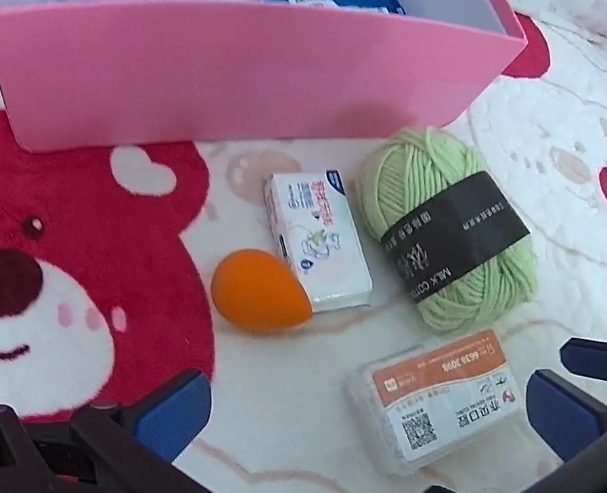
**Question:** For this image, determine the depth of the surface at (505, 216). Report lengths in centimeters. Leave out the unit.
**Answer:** 25.0

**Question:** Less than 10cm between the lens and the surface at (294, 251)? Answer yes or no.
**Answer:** No

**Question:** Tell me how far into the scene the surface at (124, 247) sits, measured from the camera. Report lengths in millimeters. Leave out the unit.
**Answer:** 258

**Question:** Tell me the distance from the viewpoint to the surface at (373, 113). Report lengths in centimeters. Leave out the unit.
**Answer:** 30.6

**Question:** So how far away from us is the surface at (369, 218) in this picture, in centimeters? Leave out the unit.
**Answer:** 28.1

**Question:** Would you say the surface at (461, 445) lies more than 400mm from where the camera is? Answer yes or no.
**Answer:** No

